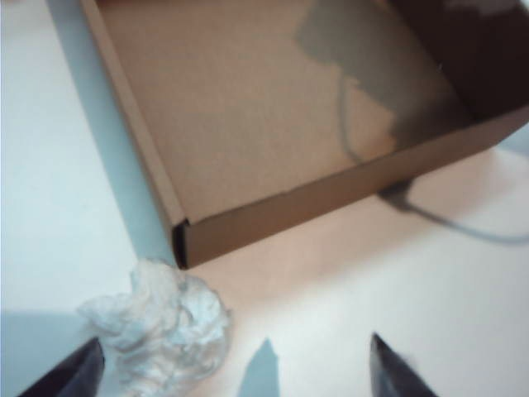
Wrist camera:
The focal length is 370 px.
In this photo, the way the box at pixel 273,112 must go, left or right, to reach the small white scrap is left.
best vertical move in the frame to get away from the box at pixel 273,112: down
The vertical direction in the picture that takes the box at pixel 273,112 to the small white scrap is down.
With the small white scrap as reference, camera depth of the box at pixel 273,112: farther.
